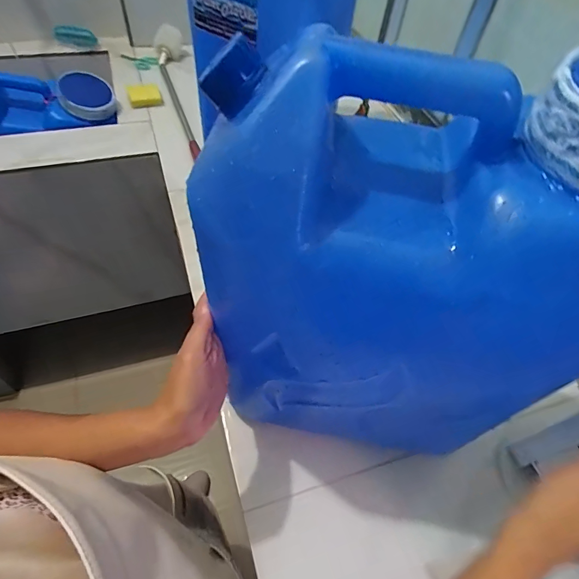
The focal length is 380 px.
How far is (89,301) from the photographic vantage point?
43.08 inches

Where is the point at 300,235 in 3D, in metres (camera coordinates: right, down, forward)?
(0.006, -0.031, 0.221)

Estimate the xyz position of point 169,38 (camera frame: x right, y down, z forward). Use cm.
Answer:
(-31.7, -65.6, 101.1)

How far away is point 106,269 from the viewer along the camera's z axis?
3.438ft

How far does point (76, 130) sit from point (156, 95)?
0.197 m

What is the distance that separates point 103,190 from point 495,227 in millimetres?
855

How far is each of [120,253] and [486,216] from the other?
99.5 cm

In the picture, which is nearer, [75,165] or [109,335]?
[75,165]

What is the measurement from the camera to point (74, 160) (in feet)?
2.514

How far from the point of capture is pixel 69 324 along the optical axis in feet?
3.647

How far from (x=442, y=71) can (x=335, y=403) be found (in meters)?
0.271

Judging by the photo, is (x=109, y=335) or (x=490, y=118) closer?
(x=490, y=118)

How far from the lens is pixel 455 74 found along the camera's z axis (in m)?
0.217

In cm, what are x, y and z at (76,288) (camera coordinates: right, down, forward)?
(-60.4, -0.2, 105.2)

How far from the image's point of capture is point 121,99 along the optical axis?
86.2 centimetres

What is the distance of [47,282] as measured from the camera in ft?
3.293

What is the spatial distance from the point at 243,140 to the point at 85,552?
0.229 meters

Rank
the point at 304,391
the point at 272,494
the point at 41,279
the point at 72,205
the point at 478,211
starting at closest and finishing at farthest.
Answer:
the point at 478,211 → the point at 304,391 → the point at 272,494 → the point at 72,205 → the point at 41,279

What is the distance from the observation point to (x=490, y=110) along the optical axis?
0.228 meters

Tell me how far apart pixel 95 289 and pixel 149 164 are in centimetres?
44.8

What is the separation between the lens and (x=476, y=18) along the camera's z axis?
2.419 ft

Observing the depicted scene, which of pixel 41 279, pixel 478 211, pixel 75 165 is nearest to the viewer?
pixel 478 211

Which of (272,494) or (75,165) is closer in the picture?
(272,494)
